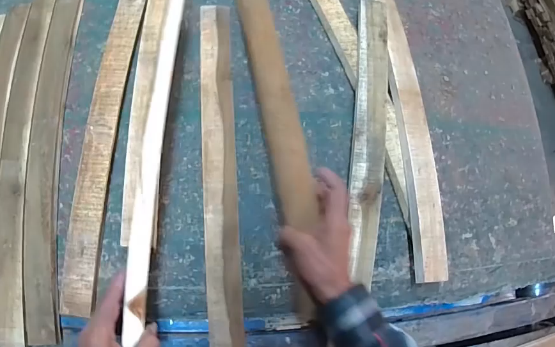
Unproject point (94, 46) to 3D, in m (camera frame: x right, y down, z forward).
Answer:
(-0.284, -0.204, 0.550)

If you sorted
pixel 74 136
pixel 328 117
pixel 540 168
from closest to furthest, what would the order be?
pixel 74 136
pixel 328 117
pixel 540 168

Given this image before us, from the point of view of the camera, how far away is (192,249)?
510 mm

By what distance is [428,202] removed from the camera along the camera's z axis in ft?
1.784

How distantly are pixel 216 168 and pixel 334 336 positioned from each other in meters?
0.262

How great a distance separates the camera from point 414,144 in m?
0.561

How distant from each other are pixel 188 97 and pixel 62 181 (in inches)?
8.69

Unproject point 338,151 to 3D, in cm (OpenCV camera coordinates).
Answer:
(9.1, -3.3, 58.4)

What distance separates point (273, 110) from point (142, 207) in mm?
223

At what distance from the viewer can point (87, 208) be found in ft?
1.557

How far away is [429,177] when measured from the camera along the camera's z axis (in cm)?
55.6

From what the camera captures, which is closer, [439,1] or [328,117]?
[328,117]

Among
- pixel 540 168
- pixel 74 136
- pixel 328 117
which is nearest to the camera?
pixel 74 136

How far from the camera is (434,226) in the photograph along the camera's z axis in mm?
534

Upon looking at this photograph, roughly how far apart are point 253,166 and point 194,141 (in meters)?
0.091

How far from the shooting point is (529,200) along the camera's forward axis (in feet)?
2.093

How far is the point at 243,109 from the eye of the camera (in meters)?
0.566

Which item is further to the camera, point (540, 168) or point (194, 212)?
point (540, 168)

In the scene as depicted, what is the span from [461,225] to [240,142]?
379 millimetres

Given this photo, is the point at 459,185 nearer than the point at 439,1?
Yes

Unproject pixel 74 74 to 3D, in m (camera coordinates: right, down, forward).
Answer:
(-0.309, -0.158, 0.536)

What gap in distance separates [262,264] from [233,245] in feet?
0.166

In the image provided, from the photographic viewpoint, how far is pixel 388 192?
1.902 feet
